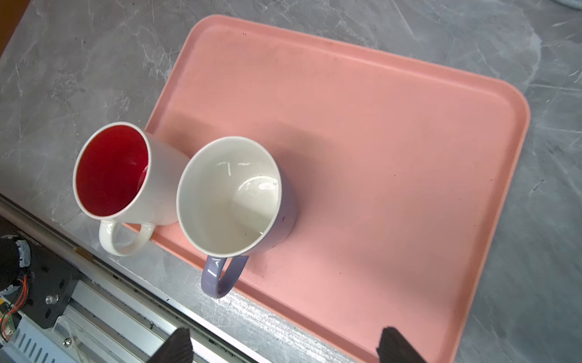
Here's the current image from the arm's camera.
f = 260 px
I want to know how far the spot at (x=228, y=93) is from the camera. Use centimetres. A rough figure will do. Just the number.
Answer: 32
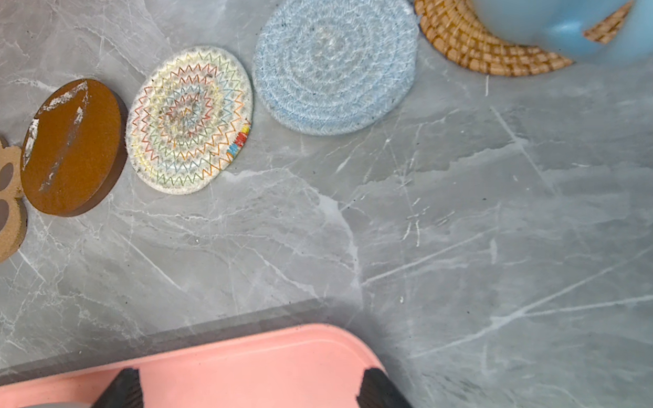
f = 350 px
I want to know how far the spot at (x=407, y=224) is from the camera. Use centimetres. A rough figure will do. Just the number.
Answer: 20
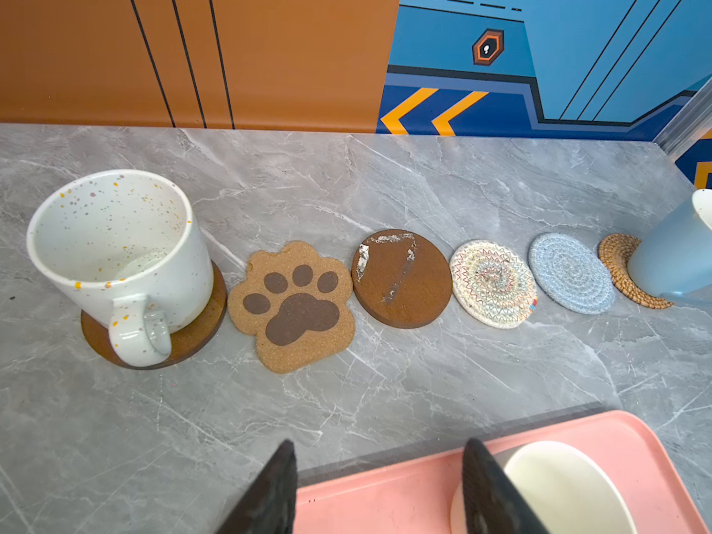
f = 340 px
I want to know how far the spot at (x=68, y=239) is from the camera. Use centimetres. A rough figure will do. Just the number.
Answer: 25
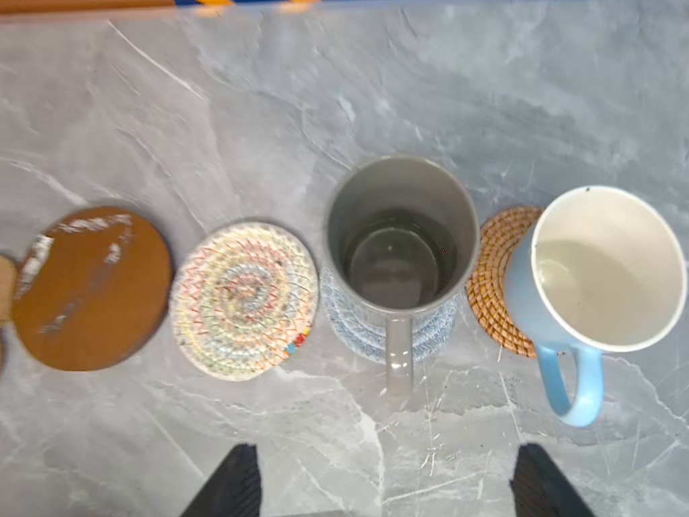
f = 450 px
I want to know how far the spot at (x=105, y=46) is from the camera. Use centimetres. A rough figure will do. Just the number.
Answer: 41
